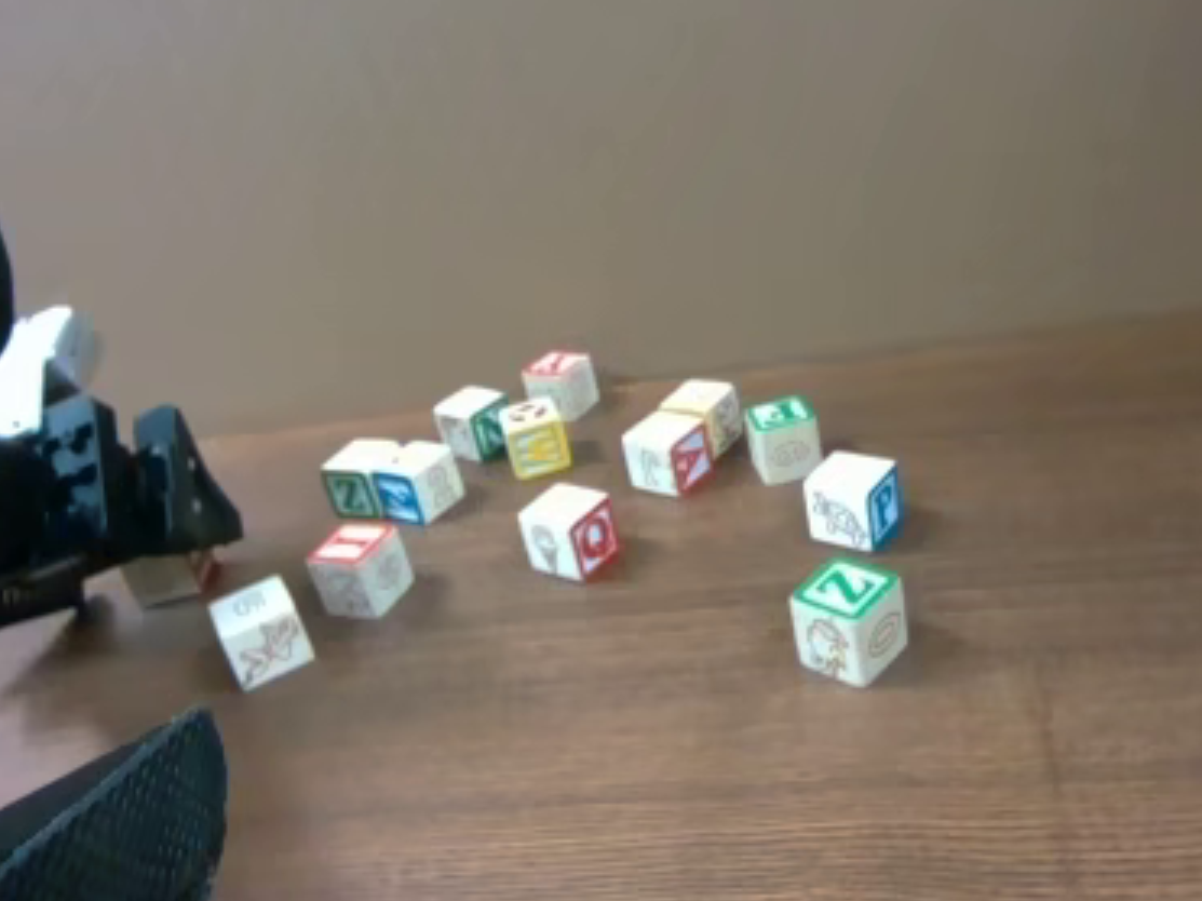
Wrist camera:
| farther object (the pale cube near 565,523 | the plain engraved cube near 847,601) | the pale cube |
